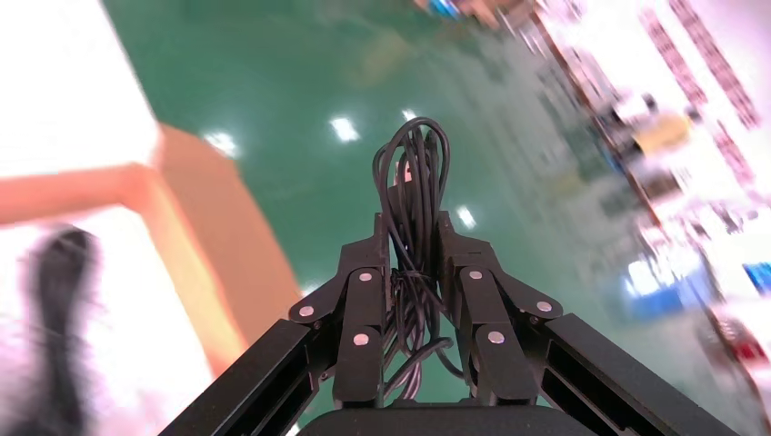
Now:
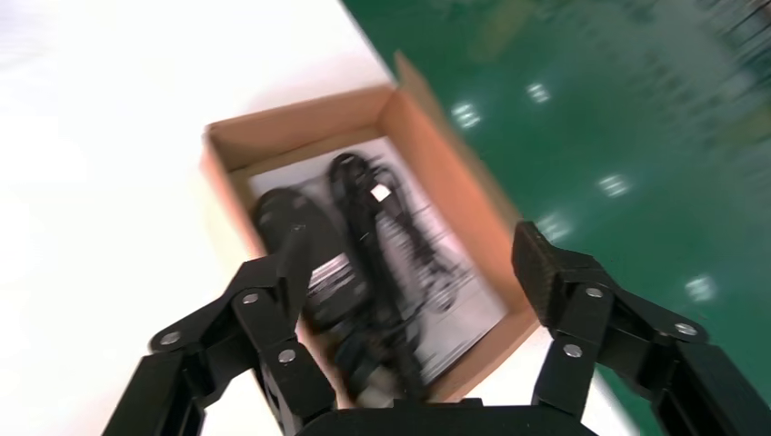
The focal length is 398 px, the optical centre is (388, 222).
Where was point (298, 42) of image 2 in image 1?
out of view
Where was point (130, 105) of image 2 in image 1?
out of view
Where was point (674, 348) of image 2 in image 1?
on the gripper
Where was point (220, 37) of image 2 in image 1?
out of view
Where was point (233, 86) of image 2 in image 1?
out of view
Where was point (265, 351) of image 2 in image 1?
on the gripper
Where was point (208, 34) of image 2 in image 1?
out of view
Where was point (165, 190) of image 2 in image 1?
out of view
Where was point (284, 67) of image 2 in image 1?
out of view
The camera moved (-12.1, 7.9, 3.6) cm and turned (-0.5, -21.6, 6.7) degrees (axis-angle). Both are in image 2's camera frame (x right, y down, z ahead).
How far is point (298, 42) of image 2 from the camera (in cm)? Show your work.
Match in image 1: out of view, so can't triangulate
Estimated depth ≈ 41.2 cm
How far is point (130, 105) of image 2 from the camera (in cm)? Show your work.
Match in image 1: out of view, so can't triangulate
Estimated depth ≈ 30.2 cm
